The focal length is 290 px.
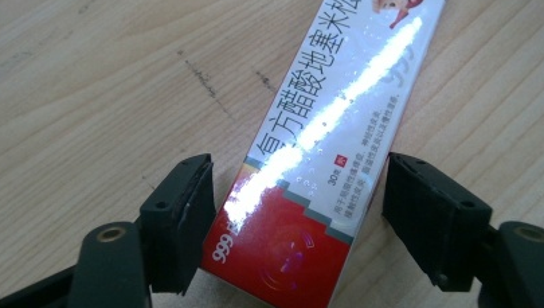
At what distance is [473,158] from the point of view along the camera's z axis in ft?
0.354

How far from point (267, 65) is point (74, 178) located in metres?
0.092

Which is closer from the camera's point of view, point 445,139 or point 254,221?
point 254,221

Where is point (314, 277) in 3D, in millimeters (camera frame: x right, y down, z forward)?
(11, 33, 76)

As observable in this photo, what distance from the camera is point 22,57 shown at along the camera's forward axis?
136 millimetres

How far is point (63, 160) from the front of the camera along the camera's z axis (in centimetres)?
11.9

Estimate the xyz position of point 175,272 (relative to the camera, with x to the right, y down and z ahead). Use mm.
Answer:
(-22, 27, 67)

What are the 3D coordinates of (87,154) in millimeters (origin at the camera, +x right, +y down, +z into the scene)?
(-76, 0, 119)

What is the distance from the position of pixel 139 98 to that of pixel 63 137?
35 millimetres

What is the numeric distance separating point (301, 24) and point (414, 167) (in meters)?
0.083

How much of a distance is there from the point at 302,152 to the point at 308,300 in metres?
0.040

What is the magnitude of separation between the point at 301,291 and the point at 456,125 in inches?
3.40

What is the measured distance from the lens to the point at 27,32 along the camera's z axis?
0.457ft

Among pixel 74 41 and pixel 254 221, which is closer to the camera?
pixel 254 221

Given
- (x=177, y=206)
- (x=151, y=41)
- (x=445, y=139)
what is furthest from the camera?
(x=151, y=41)

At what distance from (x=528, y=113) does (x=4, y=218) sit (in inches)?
8.20

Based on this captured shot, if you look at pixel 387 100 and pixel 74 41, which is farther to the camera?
pixel 74 41

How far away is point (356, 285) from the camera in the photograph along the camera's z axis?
0.324 feet

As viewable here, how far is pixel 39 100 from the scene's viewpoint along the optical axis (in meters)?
0.128

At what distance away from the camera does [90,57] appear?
0.133 m

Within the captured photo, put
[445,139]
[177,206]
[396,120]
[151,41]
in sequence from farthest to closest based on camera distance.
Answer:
1. [151,41]
2. [445,139]
3. [396,120]
4. [177,206]

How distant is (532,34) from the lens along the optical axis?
120 millimetres

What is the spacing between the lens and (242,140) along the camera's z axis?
11.6cm
